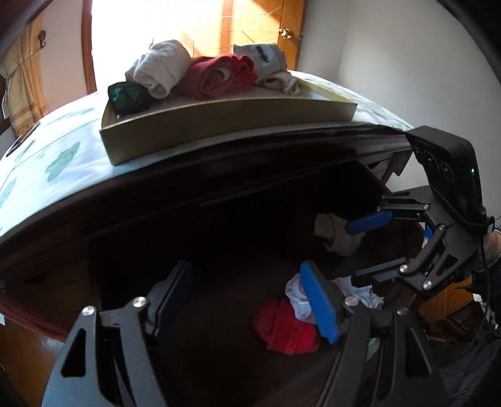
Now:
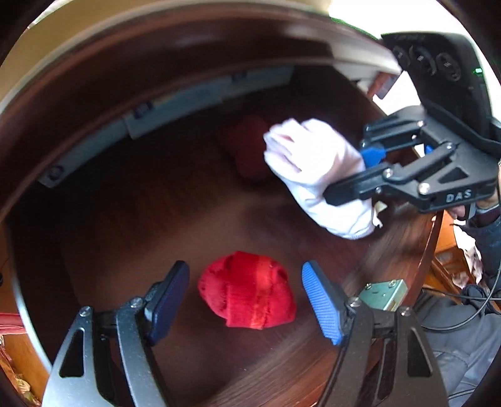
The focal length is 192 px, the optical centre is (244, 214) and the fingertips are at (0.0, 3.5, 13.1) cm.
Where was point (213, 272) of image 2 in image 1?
[266, 308]
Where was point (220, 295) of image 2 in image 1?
[269, 323]
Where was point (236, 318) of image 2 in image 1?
[276, 342]
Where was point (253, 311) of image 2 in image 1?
[289, 338]
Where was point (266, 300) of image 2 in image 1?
[300, 331]
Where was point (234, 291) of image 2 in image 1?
[279, 321]
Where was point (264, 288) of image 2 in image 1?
[300, 321]
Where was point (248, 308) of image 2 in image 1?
[286, 335]
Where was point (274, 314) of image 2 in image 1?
[304, 342]
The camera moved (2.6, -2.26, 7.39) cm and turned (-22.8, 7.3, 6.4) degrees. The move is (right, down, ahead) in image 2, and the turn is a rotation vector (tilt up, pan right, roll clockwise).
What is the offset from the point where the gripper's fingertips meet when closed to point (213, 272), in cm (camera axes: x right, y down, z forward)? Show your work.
Match in image 1: (266, 308)
Lens distortion: too large to triangulate
Estimated depth ≈ 13.6 cm
Right of the camera ≈ -2.3 cm
Down from the camera ≈ 4.3 cm
From the fingertips = (right, down, depth) - fingertips = (-2.3, 4.3, 13.6) - (0.0, 3.5, 13.1) = (-2.3, 0.8, 0.5) cm
If I closed now, would that point be between the fingertips? maybe
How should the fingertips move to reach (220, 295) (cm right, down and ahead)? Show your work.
Match in image 1: (269, 323)
Lens distortion: too large to triangulate
Estimated depth ≈ 13.0 cm
Right of the camera ≈ -1.8 cm
Down from the camera ≈ 5.9 cm
From the fingertips = (right, down, depth) - fingertips = (-1.8, 5.9, 13.0) - (0.0, 3.5, 13.1) = (-1.8, 2.4, -0.1) cm
If I closed now, would that point be between the fingertips? no
